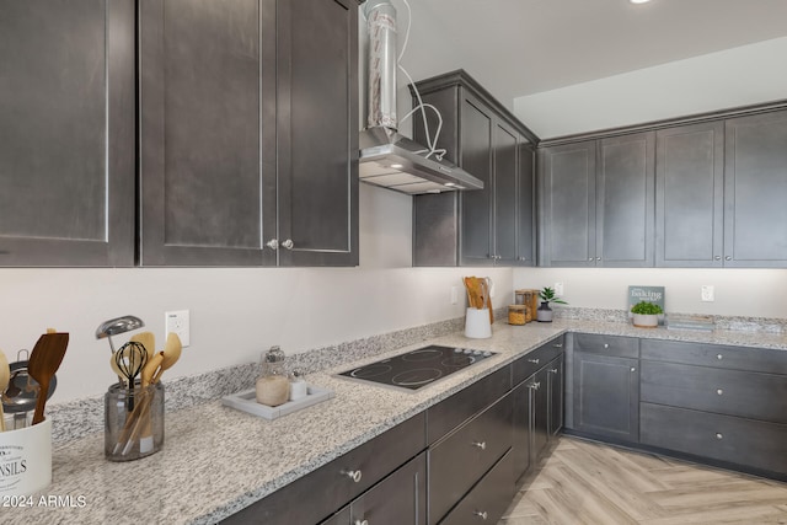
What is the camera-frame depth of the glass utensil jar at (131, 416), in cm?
103.5
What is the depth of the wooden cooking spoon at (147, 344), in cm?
113.2
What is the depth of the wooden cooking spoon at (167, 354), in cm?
110.5
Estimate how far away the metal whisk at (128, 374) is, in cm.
107.9
